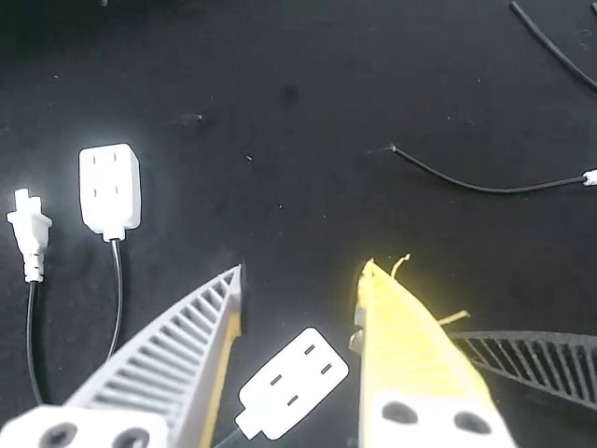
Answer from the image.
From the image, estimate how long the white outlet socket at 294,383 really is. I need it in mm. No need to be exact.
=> 61
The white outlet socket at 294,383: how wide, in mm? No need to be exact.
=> 32
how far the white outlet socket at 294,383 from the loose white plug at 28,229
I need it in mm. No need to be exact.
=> 174
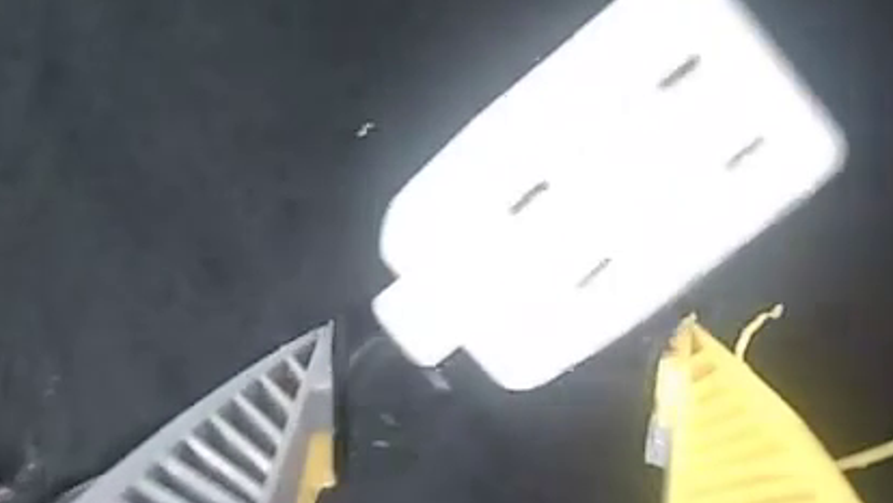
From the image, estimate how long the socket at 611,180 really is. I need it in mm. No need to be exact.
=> 66
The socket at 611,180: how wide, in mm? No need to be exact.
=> 37
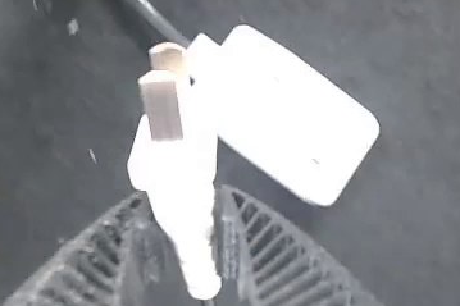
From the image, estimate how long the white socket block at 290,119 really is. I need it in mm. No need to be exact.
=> 50
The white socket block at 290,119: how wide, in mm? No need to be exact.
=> 32
